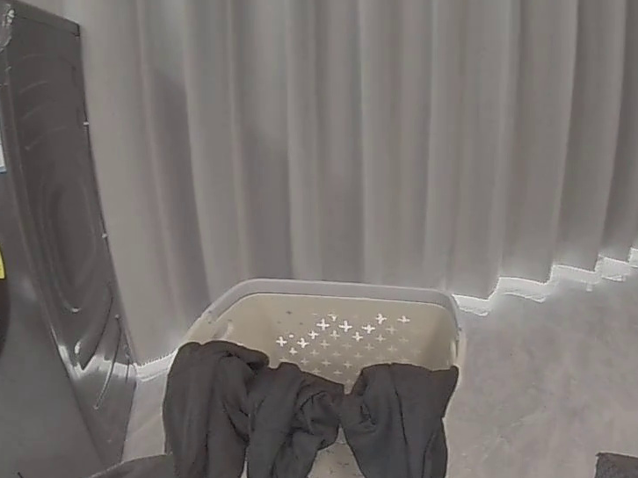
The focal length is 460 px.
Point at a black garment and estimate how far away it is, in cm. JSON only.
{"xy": [393, 410], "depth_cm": 49.2}
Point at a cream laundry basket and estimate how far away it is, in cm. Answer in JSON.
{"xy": [334, 330], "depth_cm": 78.7}
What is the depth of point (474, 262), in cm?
137.8
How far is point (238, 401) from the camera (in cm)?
52.0
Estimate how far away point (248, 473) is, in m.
0.506
